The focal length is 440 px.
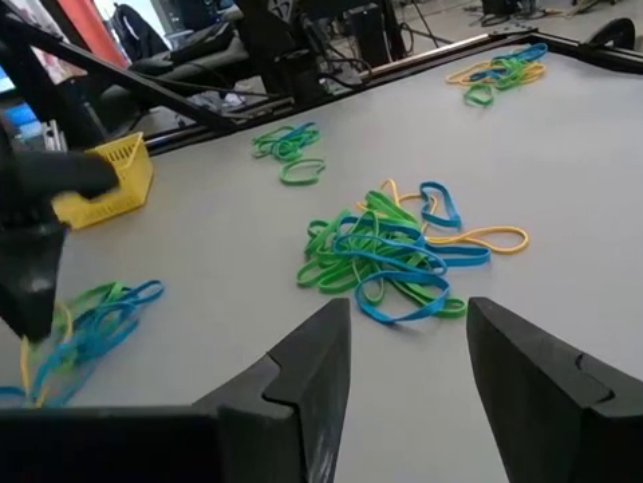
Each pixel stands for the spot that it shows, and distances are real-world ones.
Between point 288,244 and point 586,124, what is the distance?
1.012 feet

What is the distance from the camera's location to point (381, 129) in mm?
551

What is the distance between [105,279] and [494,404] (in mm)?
431

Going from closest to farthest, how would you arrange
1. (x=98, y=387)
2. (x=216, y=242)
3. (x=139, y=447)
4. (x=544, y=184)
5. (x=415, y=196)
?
(x=139, y=447) → (x=98, y=387) → (x=544, y=184) → (x=415, y=196) → (x=216, y=242)

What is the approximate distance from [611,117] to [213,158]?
1.662 ft

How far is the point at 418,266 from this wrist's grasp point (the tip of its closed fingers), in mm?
194

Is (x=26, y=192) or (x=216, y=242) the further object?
(x=216, y=242)

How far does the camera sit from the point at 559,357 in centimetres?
6.9

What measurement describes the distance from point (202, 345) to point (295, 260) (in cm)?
9.7

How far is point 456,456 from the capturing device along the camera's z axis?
0.612 feet

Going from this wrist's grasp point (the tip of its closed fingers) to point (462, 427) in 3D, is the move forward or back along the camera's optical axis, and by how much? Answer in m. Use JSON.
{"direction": "forward", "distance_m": 0.089}

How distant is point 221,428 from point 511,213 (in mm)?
325

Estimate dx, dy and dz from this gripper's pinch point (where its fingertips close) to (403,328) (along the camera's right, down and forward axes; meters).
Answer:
(0.028, 0.033, 0.155)

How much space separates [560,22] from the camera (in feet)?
10.73

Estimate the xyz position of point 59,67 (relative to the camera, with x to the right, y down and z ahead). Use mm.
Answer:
(-388, -259, 695)

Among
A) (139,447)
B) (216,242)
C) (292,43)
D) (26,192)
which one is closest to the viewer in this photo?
(139,447)

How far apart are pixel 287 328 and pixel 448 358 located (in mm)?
112

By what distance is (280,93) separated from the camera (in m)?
0.74

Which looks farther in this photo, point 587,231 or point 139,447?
point 587,231

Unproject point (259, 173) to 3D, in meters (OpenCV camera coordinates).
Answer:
(-0.075, -0.083, 0.549)

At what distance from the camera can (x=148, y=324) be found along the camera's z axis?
1.163 feet

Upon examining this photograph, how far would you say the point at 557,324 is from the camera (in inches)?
8.83

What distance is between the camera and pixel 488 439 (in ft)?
0.62

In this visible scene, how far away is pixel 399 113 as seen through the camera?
57.7 cm

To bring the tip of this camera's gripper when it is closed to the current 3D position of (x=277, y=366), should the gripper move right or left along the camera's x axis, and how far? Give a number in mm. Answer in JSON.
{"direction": "left", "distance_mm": 29}

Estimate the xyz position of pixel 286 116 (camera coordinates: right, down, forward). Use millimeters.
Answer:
(-54, -199, 704)

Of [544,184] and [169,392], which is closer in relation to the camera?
[169,392]
